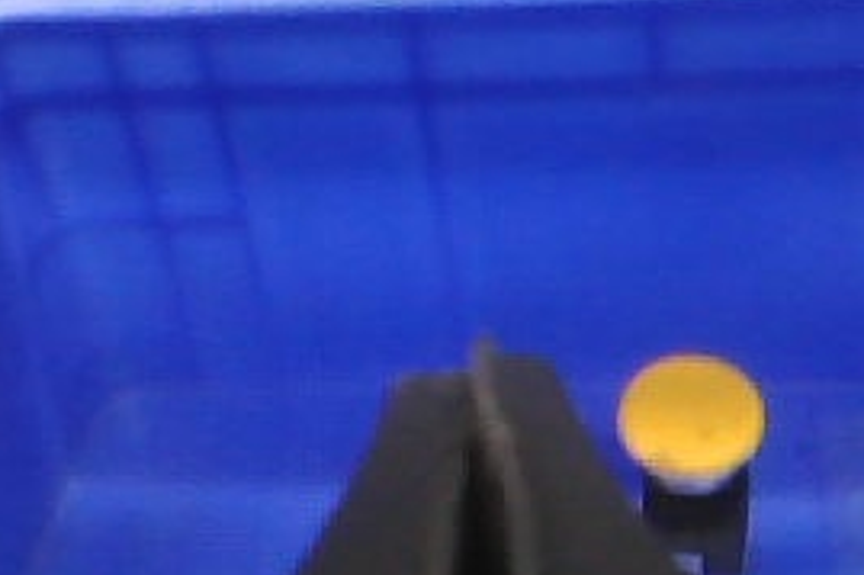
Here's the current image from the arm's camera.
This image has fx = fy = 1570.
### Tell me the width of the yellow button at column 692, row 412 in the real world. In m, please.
0.038 metres.

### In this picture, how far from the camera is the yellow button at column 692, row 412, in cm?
41.3 centimetres.

